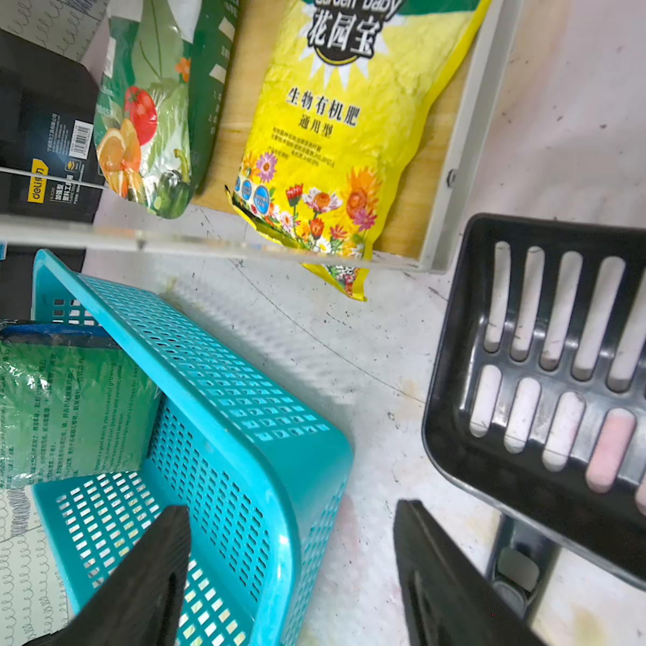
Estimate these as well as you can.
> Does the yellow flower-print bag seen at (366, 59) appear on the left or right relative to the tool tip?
right
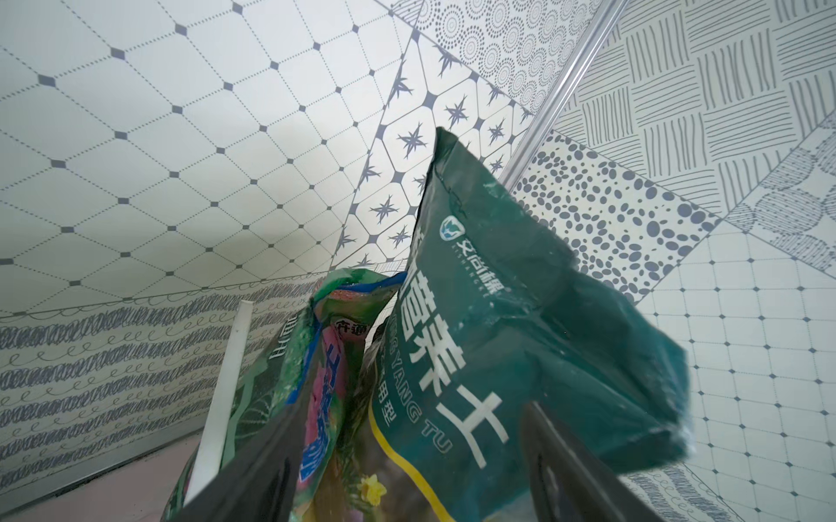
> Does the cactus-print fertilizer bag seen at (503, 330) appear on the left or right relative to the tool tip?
right
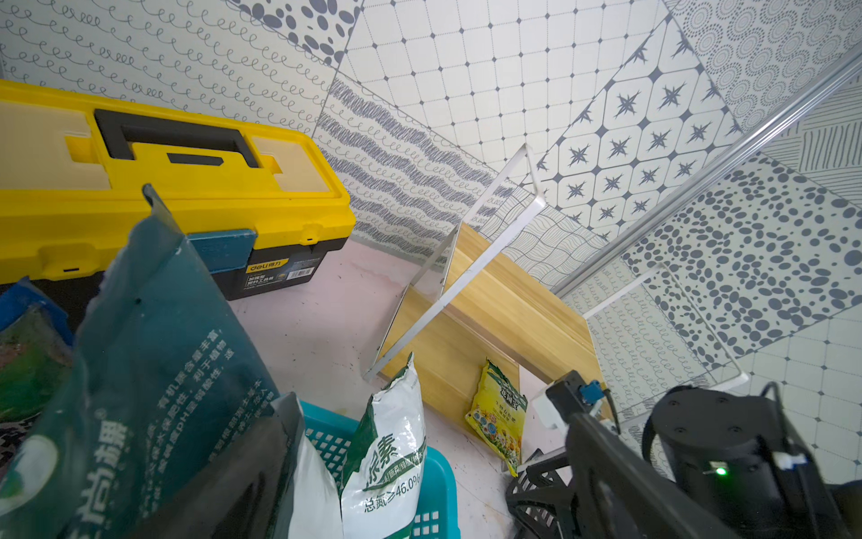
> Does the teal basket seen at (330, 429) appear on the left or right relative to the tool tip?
left
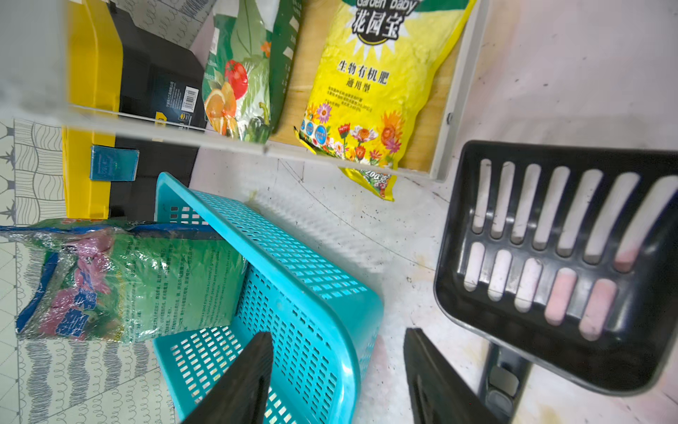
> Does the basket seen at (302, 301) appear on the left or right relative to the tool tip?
left
